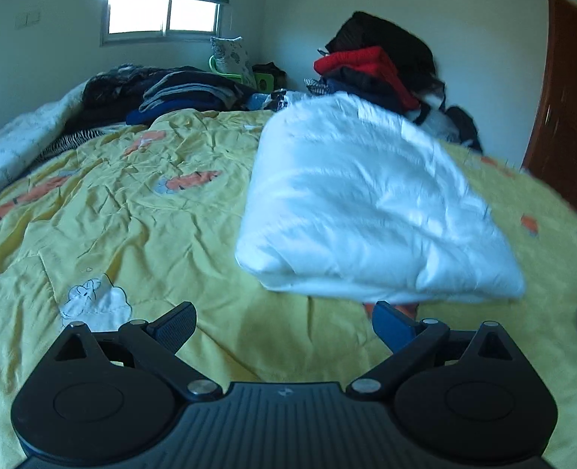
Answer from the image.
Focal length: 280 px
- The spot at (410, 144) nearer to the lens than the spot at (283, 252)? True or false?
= False
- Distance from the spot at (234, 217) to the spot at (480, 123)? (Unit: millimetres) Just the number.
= 2198
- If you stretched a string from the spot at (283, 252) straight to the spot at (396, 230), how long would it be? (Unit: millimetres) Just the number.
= 81
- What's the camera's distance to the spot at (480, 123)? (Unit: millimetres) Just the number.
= 1647
